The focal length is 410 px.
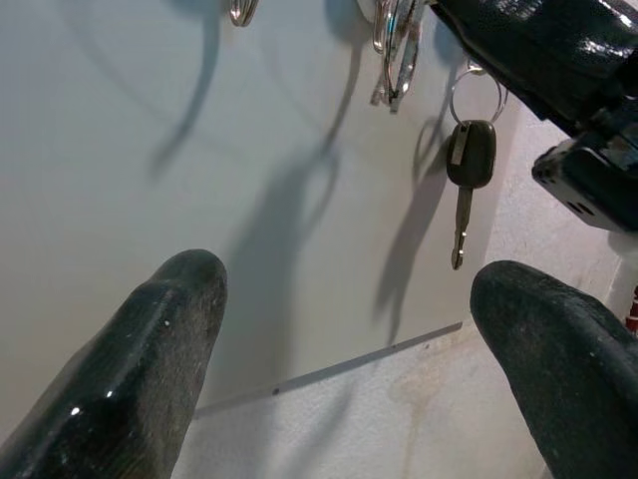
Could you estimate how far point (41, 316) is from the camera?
0.450 feet

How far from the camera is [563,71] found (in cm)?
12.0

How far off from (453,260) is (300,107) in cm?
14.4

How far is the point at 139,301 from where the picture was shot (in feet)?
0.231

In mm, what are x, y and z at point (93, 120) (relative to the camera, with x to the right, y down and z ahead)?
(-73, -37, 127)

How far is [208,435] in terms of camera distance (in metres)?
0.199

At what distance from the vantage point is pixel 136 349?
6.1cm

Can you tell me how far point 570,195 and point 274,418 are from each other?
17.8 centimetres

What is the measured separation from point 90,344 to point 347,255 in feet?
0.493

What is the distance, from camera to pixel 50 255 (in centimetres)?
13.2

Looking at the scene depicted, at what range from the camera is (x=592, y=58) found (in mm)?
115

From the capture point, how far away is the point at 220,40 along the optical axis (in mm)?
139

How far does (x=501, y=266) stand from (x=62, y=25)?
0.443 feet

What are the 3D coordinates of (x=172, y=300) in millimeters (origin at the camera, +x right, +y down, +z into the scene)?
(-27, 11, 71)

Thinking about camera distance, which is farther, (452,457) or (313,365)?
(452,457)

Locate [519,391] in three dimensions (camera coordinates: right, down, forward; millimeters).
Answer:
(39, 31, 83)

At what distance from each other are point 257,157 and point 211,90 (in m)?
0.030

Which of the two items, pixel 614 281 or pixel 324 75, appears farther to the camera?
pixel 614 281

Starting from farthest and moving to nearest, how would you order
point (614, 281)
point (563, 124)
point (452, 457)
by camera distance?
point (614, 281), point (452, 457), point (563, 124)

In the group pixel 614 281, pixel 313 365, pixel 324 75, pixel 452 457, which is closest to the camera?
pixel 324 75

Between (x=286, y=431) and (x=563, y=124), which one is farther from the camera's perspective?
(x=286, y=431)

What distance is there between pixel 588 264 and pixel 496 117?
241 millimetres

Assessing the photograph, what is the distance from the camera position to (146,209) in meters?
0.144
